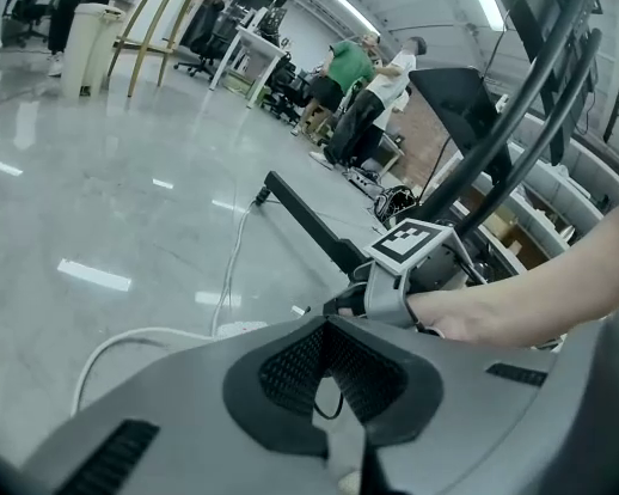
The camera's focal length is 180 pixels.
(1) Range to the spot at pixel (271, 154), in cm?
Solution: 88.5 cm
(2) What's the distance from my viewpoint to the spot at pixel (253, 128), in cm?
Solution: 105.0 cm
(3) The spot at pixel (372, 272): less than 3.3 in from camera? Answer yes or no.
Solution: no
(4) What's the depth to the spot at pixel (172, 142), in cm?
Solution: 46.7 cm
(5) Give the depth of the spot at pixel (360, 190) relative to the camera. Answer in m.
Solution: 1.559 m
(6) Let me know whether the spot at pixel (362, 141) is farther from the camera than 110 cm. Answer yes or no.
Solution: yes
